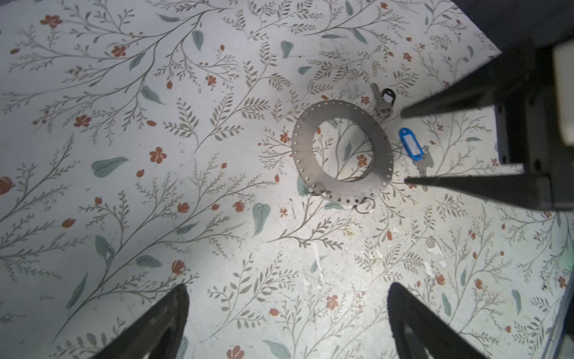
> Annotating this image, I draw a line starting at the gripper and ending at the black oval fob. Does it head right or left?
Right
> Would nudging the camera leftward bring the blue white-labelled tag at pixel (410, 144) closer to the middle of the view?
No
